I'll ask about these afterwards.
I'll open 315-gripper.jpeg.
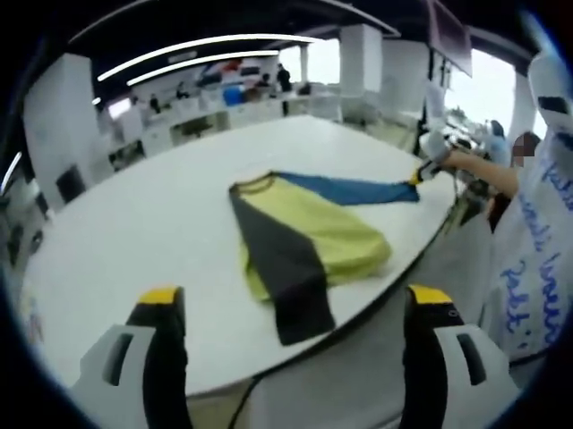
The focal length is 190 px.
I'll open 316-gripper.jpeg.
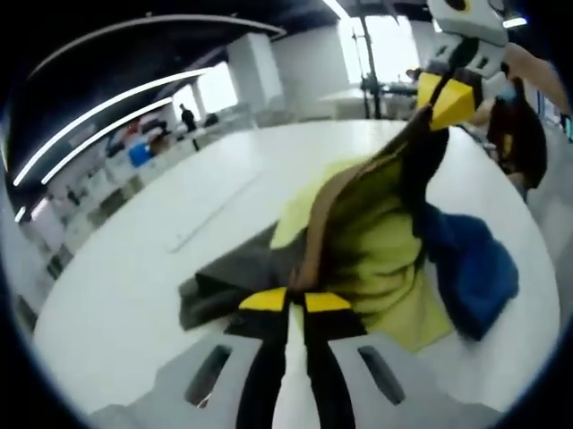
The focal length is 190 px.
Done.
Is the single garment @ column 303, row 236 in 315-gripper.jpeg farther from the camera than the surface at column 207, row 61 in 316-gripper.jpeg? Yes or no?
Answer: no
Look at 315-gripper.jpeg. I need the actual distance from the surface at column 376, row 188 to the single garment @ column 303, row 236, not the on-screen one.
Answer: roughly 11.8 inches
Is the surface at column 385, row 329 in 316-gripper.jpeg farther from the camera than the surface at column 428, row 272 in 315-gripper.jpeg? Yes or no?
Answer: no
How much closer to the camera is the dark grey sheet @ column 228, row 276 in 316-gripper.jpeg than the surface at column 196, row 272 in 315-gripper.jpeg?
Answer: 6.6 inches
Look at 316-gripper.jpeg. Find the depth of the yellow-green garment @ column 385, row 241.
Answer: roughly 5.1 inches
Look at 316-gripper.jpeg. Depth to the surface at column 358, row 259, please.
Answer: roughly 5.2 inches
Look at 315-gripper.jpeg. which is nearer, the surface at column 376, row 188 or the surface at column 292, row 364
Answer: the surface at column 292, row 364
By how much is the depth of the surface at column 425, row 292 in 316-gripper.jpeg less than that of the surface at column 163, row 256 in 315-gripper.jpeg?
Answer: 9.0 inches
